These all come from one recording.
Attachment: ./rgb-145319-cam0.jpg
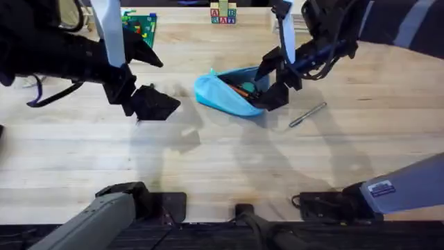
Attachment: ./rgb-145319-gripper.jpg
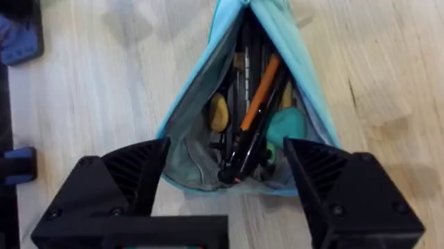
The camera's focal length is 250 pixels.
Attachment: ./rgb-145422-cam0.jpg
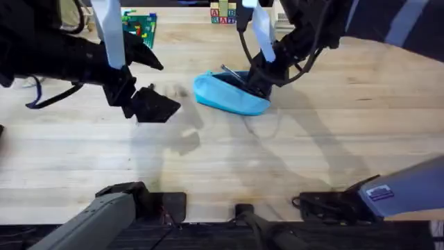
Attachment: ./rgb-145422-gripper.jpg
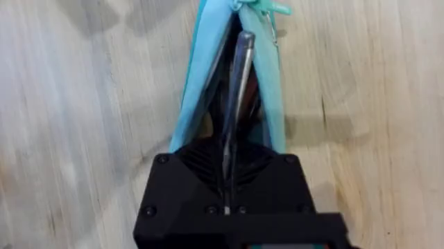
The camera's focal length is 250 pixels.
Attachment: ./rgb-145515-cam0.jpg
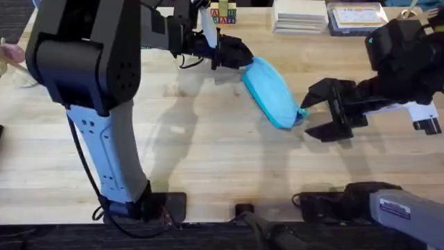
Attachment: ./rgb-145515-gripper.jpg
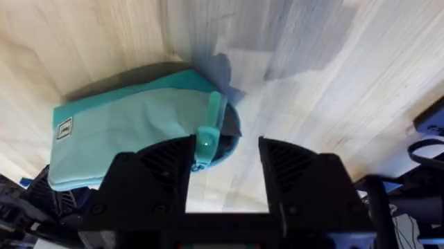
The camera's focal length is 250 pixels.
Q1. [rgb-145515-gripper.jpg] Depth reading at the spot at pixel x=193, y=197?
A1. Roughly 55.3 centimetres from the viewpoint.

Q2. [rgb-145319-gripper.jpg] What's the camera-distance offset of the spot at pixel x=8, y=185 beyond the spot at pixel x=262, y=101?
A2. Close to 12.2 centimetres.

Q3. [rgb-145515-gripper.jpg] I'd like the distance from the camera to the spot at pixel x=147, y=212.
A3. Estimated at 11.1 centimetres.

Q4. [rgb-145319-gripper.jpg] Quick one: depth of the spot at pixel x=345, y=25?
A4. I'd say 26.3 centimetres.

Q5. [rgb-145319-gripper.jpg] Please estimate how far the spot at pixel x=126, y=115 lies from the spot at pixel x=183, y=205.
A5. About 13.2 centimetres apart.

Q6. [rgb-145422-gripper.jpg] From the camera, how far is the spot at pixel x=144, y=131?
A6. 29.1 centimetres from the camera.

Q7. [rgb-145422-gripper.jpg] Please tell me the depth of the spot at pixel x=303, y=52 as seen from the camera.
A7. I'd estimate 27.6 centimetres.

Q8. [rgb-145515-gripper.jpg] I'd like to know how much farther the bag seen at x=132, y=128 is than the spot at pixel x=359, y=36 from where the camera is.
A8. The bag seen at x=132, y=128 is 4.2 centimetres farther back.

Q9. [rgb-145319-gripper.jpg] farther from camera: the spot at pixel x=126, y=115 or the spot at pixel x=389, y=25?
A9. The farther one is the spot at pixel x=126, y=115.

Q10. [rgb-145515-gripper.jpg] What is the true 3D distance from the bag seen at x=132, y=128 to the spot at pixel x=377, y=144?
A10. 27.1 centimetres or so.

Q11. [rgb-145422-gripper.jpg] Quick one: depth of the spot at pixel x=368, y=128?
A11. I'd say 27.7 centimetres.

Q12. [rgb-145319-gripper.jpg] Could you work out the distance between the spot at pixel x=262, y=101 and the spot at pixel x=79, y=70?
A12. roughly 26.3 centimetres

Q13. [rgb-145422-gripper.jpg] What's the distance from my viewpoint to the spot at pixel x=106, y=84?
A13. Roughly 29.0 centimetres from the viewpoint.

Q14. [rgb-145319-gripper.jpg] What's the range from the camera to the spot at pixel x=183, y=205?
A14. Around 28.7 centimetres.

